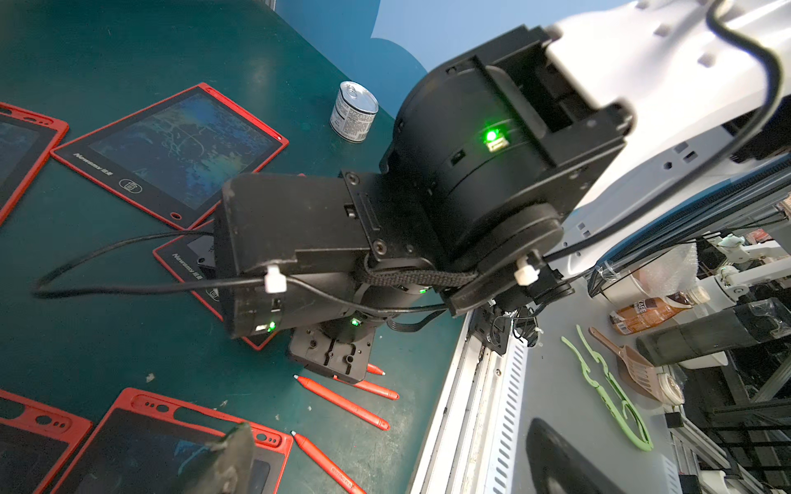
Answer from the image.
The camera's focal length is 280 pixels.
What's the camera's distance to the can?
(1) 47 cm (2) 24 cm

1

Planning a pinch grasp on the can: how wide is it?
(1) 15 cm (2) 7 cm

2

